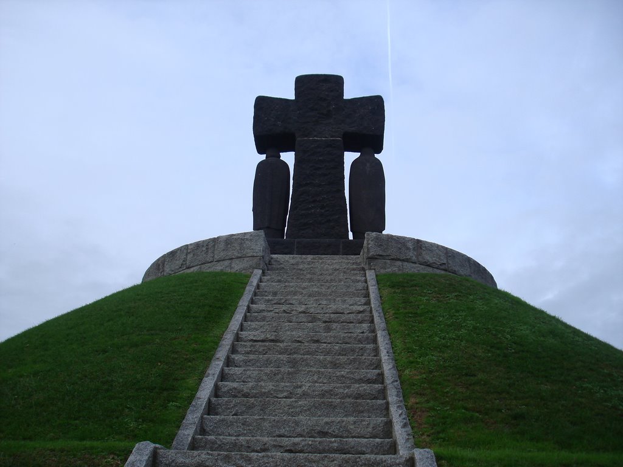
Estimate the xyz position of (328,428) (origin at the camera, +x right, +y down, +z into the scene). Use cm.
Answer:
(17, 199, 735)

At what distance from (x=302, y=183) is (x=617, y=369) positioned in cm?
822

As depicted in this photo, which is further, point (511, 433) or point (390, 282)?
point (390, 282)

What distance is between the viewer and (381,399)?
8078mm

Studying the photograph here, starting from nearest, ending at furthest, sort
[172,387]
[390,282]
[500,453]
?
[500,453]
[172,387]
[390,282]

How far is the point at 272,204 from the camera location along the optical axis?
15.7m

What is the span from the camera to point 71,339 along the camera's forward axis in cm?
1010

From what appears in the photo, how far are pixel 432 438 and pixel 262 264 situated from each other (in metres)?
6.73

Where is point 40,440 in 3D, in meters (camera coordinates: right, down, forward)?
(-2.61, 1.99, 6.95)

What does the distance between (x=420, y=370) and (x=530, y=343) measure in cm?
207

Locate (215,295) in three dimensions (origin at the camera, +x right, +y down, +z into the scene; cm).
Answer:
(-153, 100, 1153)

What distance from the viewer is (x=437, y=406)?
7.74 m

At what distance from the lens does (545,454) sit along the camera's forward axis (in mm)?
6477

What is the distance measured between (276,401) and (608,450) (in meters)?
3.38

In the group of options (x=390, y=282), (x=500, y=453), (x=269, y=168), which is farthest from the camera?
(x=269, y=168)

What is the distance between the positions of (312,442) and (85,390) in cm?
281

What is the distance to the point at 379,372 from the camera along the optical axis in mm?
8609

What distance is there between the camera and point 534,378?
28.5 feet

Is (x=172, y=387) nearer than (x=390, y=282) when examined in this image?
Yes

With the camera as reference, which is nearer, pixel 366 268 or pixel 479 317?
pixel 479 317

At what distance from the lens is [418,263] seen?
13641 millimetres

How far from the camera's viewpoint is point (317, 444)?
6926 millimetres

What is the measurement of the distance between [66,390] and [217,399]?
1748mm
